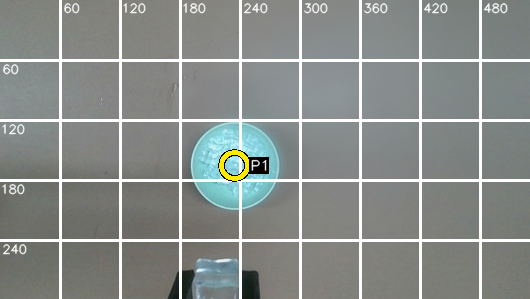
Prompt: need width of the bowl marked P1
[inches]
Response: roughly 5.5 inches

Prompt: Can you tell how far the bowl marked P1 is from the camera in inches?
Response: It's about 23.1 inches away.

